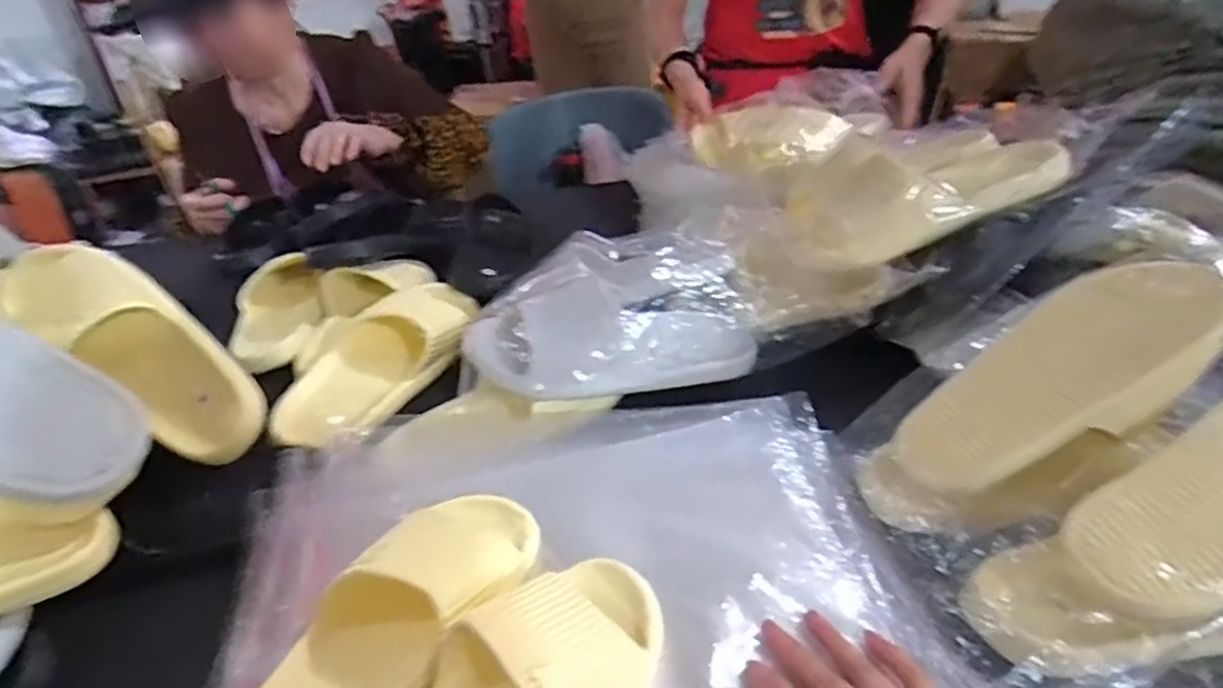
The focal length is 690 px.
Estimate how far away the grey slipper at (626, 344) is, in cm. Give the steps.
Opposite edges: (466, 359), (748, 327)
Real size across the line of sight ≈ 25.5 cm
Size in pixels = √((748 - 466)² + (359 - 327)²) = 284 px
Depth = focal length × real size / size in pixels = 690 × 25.5 / 284 = 62.0 cm
